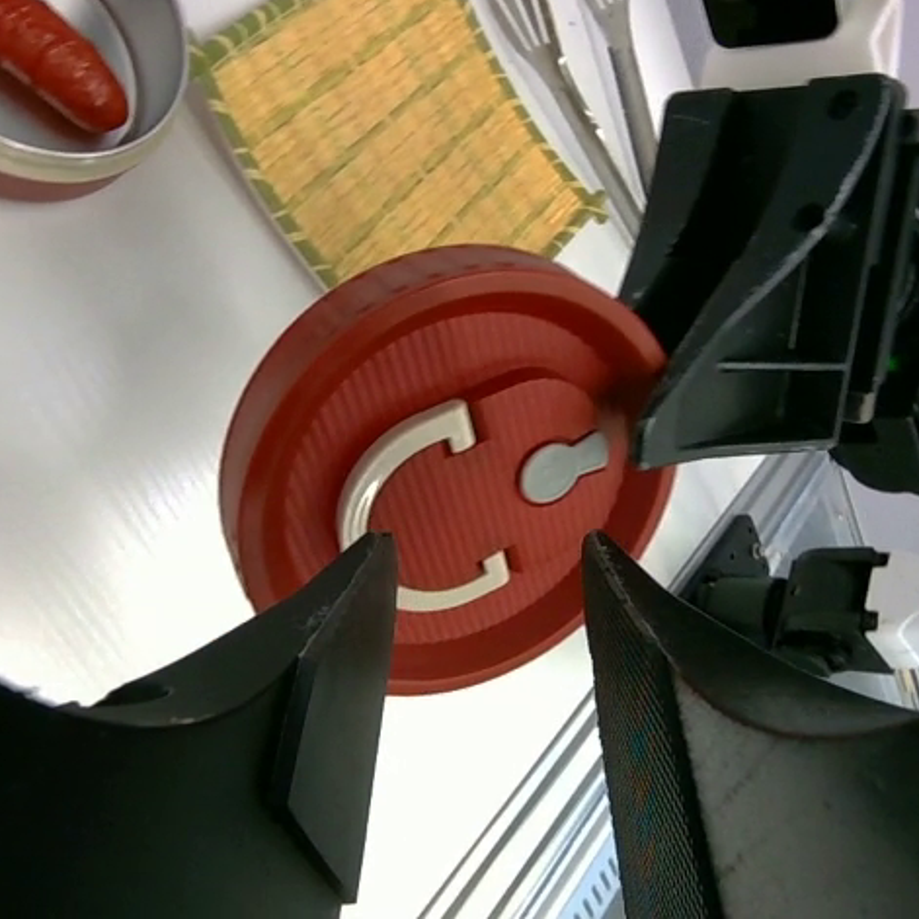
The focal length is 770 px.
Is the straight-line separation between the round metal tin at (32, 153) and the gripper's fingertips at most 0.1 m? True or false?
False

one word, left or right: which side of the round metal tin at (32, 153) is the red lid at (400, 410) on in the picture?
right

In the image, to move the red lid at (400, 410) to the round metal tin at (32, 153), is the direction down or up?
up

For the red lid at (400, 410) to reach the round metal tin at (32, 153), which depth direction relative to the camera is needed: farther or closer?
farther

